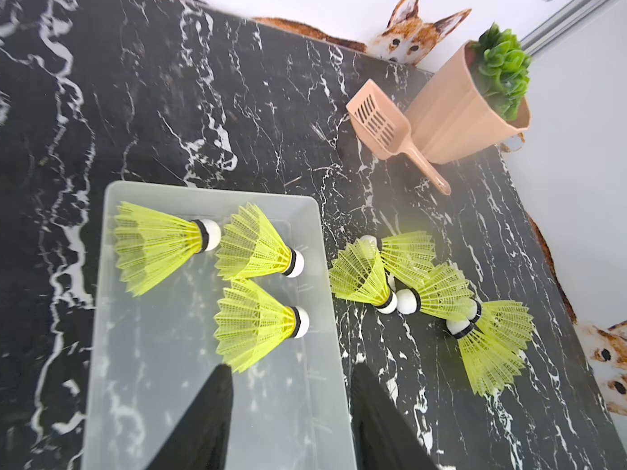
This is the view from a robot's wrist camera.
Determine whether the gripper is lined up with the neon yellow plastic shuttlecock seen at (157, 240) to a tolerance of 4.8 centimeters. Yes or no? No.
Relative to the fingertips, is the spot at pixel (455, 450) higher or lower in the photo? Lower.
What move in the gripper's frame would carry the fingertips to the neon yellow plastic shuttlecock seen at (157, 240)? Left: 9.5 centimeters, then down: 2.6 centimeters, then forward: 11.6 centimeters.
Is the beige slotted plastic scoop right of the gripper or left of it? Right.
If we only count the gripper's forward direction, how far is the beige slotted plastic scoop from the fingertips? 39.7 centimeters.
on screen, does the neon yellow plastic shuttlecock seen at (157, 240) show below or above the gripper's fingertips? Above.
